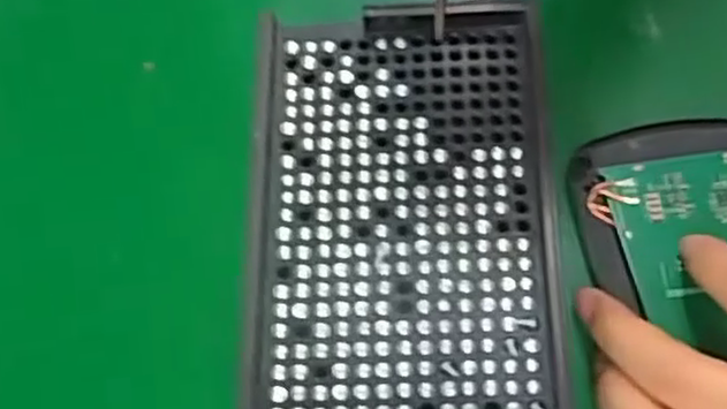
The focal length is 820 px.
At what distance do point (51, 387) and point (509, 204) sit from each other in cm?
14.9

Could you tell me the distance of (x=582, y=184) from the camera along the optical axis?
0.259 meters

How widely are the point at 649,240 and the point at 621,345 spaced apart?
0.042m

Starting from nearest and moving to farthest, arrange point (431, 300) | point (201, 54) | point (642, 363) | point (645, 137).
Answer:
point (642, 363)
point (431, 300)
point (645, 137)
point (201, 54)

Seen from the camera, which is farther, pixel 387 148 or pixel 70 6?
pixel 70 6

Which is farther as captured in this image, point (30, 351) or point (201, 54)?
point (201, 54)

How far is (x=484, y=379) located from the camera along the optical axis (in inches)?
8.92

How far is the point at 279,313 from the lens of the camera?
24.1 cm

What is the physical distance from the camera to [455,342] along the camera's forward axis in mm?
231

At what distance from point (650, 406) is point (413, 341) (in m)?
0.066

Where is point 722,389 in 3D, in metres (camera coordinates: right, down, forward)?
(0.089, 0.046, 0.197)

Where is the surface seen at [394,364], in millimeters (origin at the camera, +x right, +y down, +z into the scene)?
(9, 45, 231)

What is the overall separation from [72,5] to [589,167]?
19.3 cm

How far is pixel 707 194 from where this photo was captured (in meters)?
0.249

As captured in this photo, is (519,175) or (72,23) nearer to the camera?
(519,175)

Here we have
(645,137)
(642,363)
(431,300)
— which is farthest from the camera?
(645,137)

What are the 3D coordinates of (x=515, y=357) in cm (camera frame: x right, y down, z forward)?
(4.3, 4.3, 22.8)

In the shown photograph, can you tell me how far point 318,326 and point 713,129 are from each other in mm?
142

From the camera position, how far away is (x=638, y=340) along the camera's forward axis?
0.217 metres

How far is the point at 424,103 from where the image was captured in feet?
0.860

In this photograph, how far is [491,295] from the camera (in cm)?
23.5

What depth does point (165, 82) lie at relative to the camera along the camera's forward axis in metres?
0.294

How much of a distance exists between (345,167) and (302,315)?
4.8 cm
